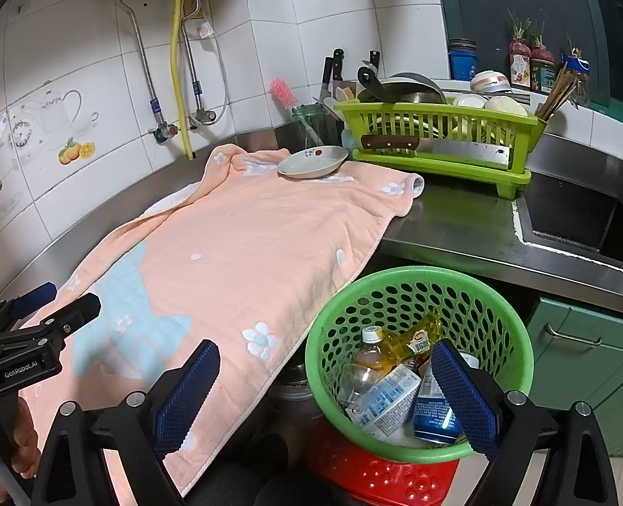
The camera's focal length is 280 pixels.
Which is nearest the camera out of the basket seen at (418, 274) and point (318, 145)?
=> the basket seen at (418, 274)
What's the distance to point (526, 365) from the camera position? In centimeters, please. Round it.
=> Its depth is about 21 centimeters.
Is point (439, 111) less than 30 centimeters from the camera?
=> No
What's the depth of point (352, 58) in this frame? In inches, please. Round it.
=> It's 28 inches away.
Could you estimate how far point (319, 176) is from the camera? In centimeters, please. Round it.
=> Point (319, 176) sits about 63 centimeters away.
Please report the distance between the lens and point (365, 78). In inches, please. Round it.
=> Close to 15 inches.
